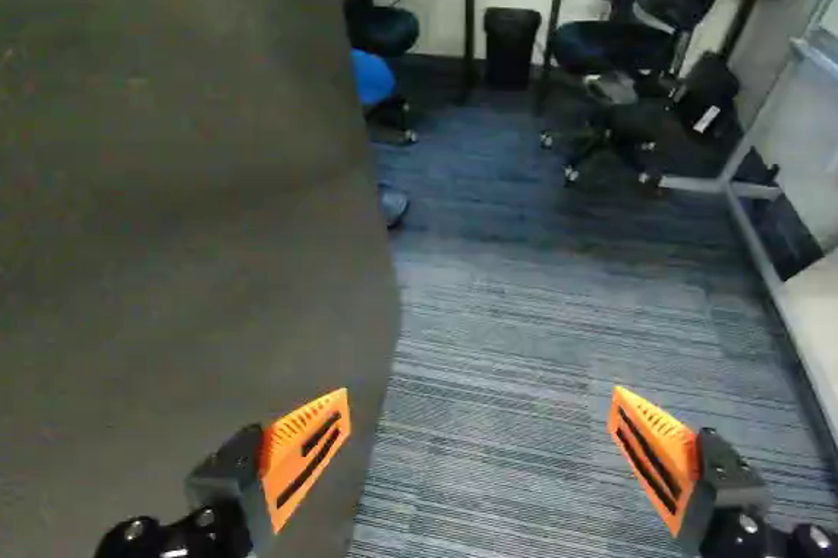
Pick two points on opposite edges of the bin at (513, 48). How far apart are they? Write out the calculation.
Real size ≈ 29.9 cm
Edges: (487, 48), (532, 48)
Size in pixels = 532 − 487 = 45 px
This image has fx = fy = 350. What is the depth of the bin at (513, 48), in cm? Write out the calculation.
Distance = focal length × real size / size in pixels = 350 × 29.9 / 45 = 232.6 cm
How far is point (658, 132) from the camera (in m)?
2.110
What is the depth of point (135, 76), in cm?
24.8
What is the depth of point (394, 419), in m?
0.999
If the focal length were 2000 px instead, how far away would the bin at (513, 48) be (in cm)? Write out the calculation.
Distance = focal length × real size / size in pixels = 2000 × 29.9 / 45 = 1328.9 cm
